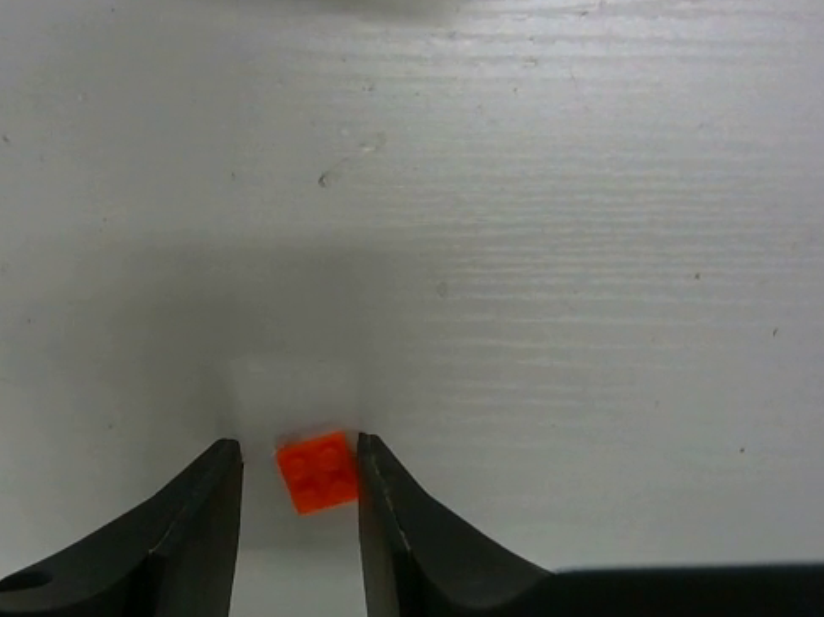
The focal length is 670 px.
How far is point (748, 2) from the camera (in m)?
0.122
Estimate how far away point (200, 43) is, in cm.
13.0
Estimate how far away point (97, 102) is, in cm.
13.5
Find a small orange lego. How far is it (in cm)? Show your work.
Location: (315, 465)
Edges: (310, 440), (329, 506)
Span in pixels = √((329 - 310)² + (506 - 440)²) = 69 px
True span ≈ 1.6 cm
Depth = focal length · true span / span in pixels = 670 · 1.6 / 69 = 15.5 cm
